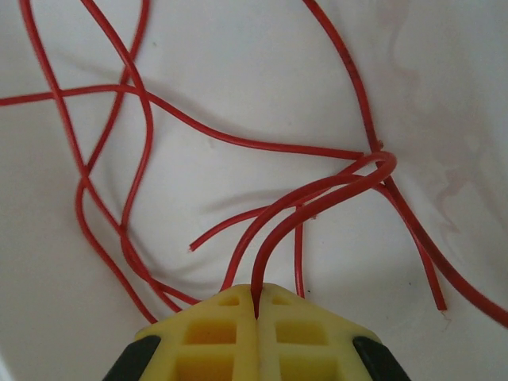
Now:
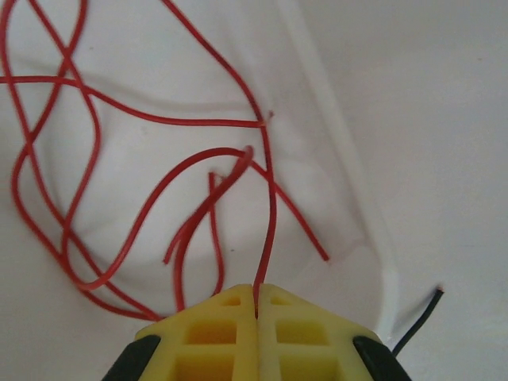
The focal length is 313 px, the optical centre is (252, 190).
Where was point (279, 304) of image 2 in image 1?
on the gripper
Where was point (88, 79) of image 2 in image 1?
[149, 86]
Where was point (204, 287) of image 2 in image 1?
hidden
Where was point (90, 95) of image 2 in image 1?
[150, 102]
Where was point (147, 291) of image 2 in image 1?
hidden
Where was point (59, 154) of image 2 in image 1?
[122, 168]
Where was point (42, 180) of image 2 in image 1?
[105, 194]
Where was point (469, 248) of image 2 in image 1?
out of view
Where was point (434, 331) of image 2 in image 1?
out of view
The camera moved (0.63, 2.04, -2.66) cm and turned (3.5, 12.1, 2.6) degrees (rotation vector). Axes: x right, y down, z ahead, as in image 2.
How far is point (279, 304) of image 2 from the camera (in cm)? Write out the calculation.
Same point in image 1: it moves with the camera, so can't triangulate
Estimated depth ≈ 8.1 cm
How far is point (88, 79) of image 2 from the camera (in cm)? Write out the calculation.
Same point in image 1: (149, 86)
Lens distortion: small
Corrected for the turn = (149, 86) rotated by (-3.5, -12.1, -2.6) degrees = (67, 104)
Disparity in y = 104 - 79 = 25 px
Pixels from centre = 104 - 190 = -86 px
Depth = (focal length * move down - pixels from centre * move ahead) / disparity = (313 * 2.04 - (-86) * (-2.66)) / 25 = (638.52 - 228.76) / 25 = 409.76 / 25 = 16.4 cm
